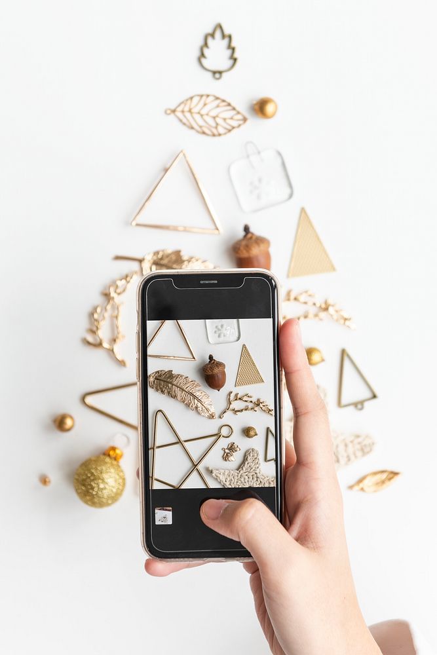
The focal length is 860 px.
Is the glitter gold ball ornament near <100, 479> more than 2 cm in width? Return a boolean.
Answer:
True
how far away is the smartphone near <206, 404> from the camera in this shot
Answer:
44.3 cm
The smartphone near <206, 404> length?
Answer:
14.9 cm
longest dimension the gold leaf pendant near <208, 115>
Answer:
5.0 cm
